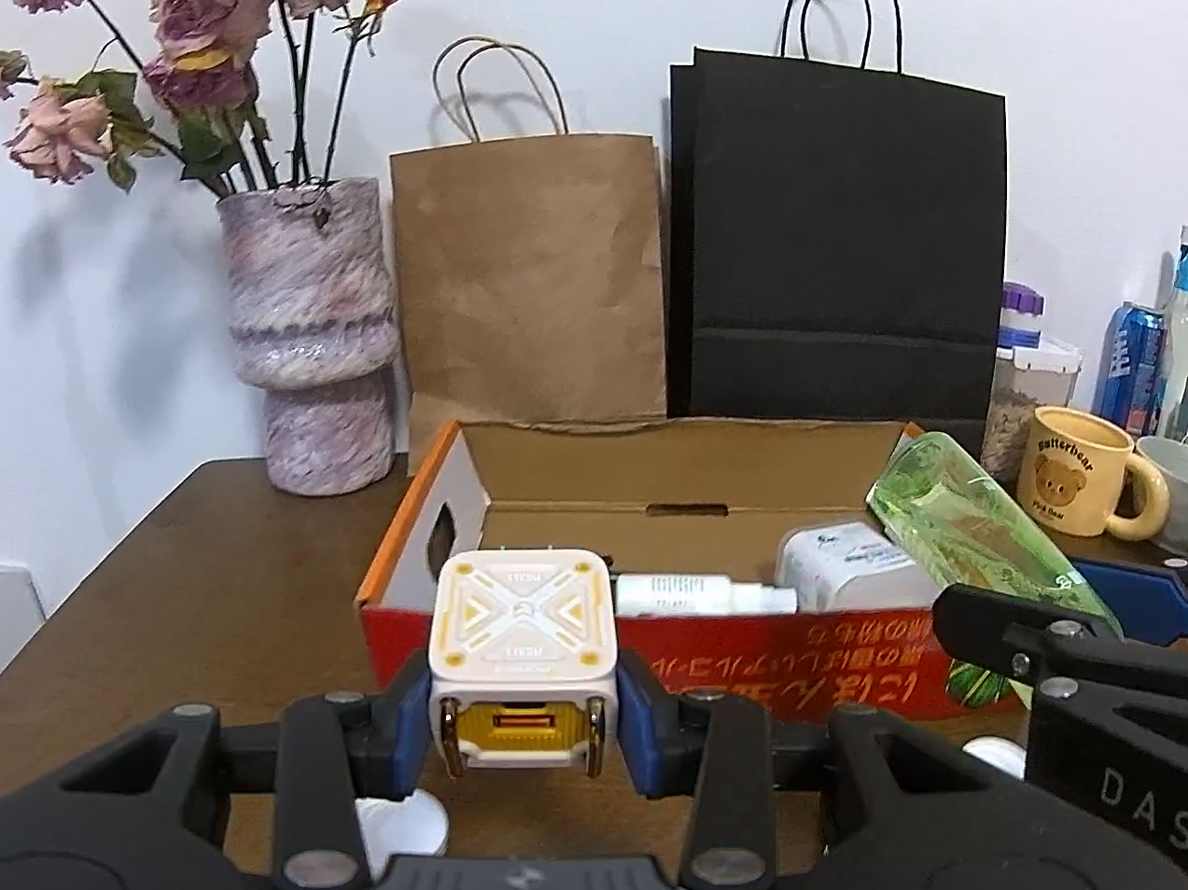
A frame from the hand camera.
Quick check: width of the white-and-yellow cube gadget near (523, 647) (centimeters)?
3.7 centimeters
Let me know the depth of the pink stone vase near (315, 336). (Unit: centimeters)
47.9 centimeters
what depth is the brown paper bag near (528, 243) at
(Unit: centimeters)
50.3 centimeters
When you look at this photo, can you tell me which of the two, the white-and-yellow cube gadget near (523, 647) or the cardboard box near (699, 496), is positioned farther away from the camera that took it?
the cardboard box
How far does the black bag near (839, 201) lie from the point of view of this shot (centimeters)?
42.9 centimeters
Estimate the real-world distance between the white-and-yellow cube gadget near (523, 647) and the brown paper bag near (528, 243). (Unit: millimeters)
425 millimeters
